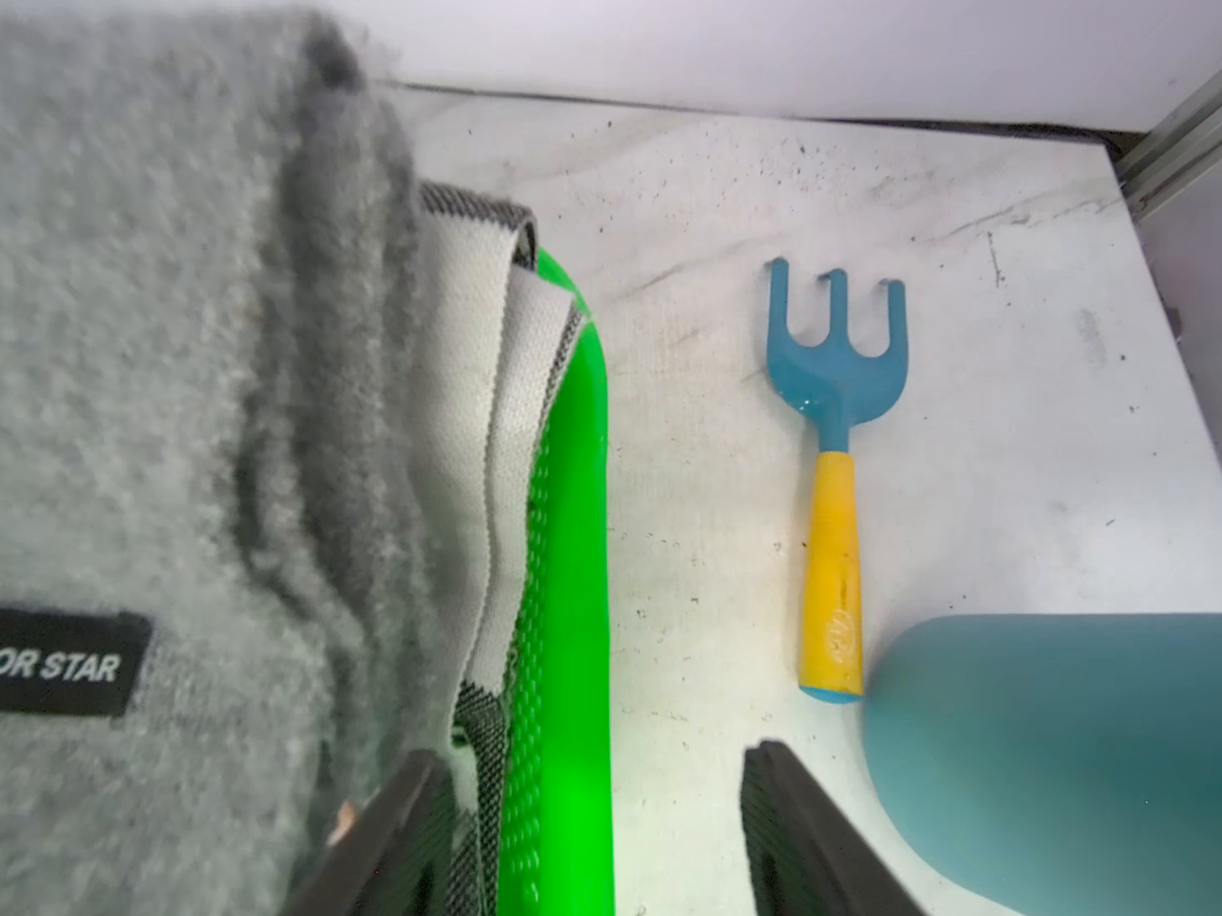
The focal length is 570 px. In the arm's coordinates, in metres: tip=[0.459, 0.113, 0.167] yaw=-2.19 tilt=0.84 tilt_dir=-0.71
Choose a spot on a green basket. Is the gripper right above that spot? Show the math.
Green basket: at (556, 861)
Spot straight below the gripper: (577, 752)
Gap right in the picture ≈ -0.005 m
Gap up in the picture ≈ -0.023 m
Picture right, in the arm's axes = (cos(yaw), sin(yaw)) = (cos(-2.19), sin(-2.19)) = (-0.580, -0.814)
Picture up, in the arm's axes = (-sin(yaw), cos(yaw)) = (0.814, -0.580)
Move = gap right × picture right + gap up × picture up = -0.005 × (-0.580, -0.814) + (-0.023) × (0.814, -0.580) = (-0.016, 0.017) m
Goal = tip + move = (0.459, 0.113) + (-0.016, 0.017) = (0.443, 0.130) m
Length of the move = √((-0.016)² + 0.017²) = 0.023 m
Lined up (within 0.02 m)? 0.023 ≥ 0.02, so no
